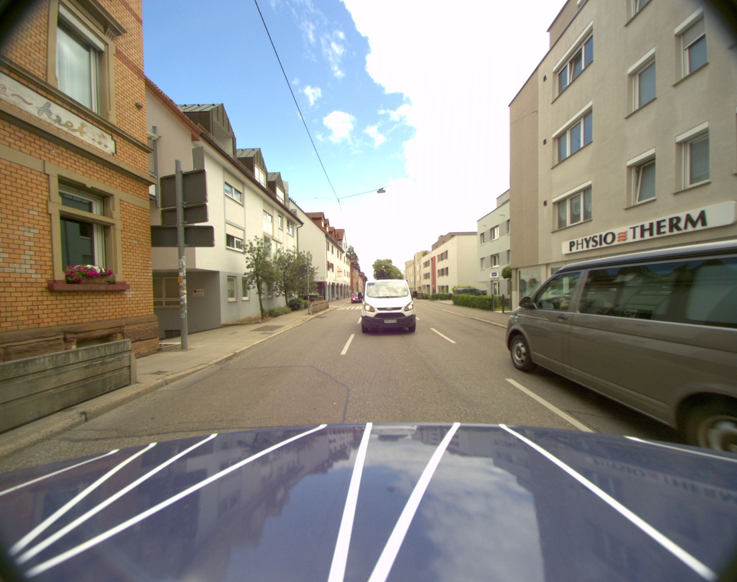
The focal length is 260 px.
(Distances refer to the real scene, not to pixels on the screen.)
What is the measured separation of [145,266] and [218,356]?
2.94 meters

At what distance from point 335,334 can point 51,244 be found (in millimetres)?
7568

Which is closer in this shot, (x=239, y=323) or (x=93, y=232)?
(x=93, y=232)

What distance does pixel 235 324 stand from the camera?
1386 centimetres

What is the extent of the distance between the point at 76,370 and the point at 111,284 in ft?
9.96

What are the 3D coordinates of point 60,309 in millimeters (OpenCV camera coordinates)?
(-5786, 301, 4838)

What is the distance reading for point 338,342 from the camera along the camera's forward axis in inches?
337

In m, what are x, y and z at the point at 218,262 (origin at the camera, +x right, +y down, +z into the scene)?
(-7.62, -1.57, 13.01)

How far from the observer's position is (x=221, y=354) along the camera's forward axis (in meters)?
7.37

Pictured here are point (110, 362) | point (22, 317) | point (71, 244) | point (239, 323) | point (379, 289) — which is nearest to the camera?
point (110, 362)

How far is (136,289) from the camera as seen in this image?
251 inches

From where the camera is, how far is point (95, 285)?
211 inches

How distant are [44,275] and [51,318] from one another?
78cm

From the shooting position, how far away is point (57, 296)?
472 cm

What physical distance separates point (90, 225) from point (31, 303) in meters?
1.81

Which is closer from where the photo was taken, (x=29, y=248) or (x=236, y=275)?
(x=29, y=248)

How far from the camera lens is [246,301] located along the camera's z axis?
615 inches

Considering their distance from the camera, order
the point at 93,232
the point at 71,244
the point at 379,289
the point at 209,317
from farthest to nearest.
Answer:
1. the point at 209,317
2. the point at 379,289
3. the point at 71,244
4. the point at 93,232

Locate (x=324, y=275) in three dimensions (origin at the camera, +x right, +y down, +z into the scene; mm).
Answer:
(-6110, -2420, 34507)

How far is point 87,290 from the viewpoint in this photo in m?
5.23

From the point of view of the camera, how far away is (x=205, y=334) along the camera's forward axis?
1242 cm

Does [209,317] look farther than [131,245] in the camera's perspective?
Yes

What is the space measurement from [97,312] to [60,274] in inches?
37.0
